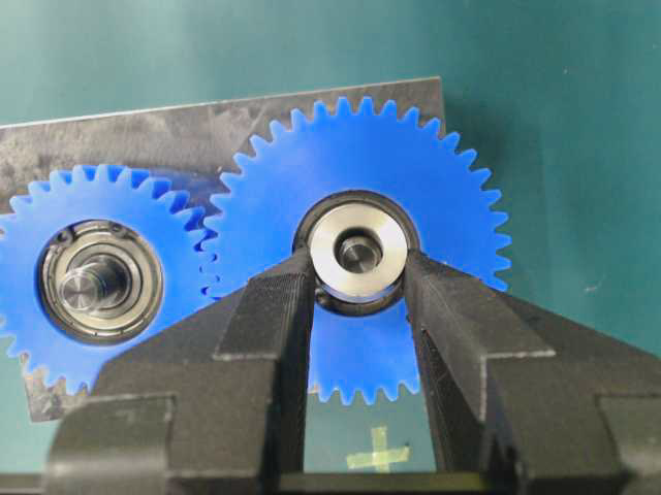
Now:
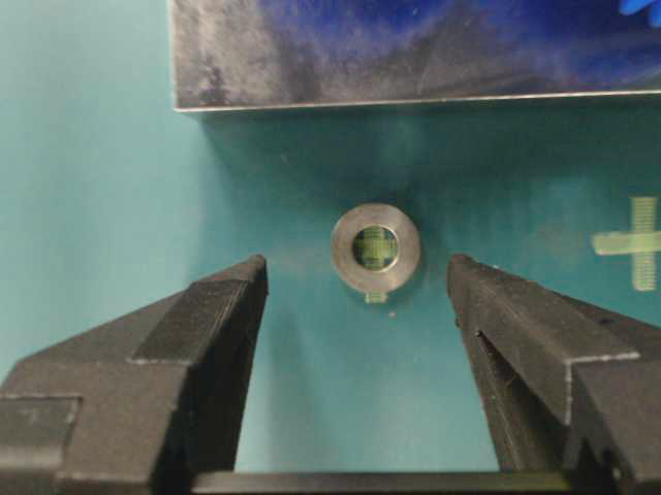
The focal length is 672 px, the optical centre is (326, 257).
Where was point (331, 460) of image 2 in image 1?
out of view
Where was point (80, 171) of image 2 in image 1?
out of view
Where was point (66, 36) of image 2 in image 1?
out of view
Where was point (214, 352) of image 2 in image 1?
on the gripper
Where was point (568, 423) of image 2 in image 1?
on the gripper
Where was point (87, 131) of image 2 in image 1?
out of view
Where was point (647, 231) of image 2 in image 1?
[381, 449]
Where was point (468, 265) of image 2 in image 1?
on the gripper
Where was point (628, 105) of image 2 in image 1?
hidden
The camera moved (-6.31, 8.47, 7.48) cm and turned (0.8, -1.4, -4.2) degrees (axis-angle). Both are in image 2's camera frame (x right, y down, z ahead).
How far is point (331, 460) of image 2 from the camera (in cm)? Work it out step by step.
Match in image 1: out of view, so can't triangulate
Depth ≈ 18.7 cm
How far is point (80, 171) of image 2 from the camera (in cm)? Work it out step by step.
Match in image 1: out of view, so can't triangulate
Depth ≈ 17.9 cm
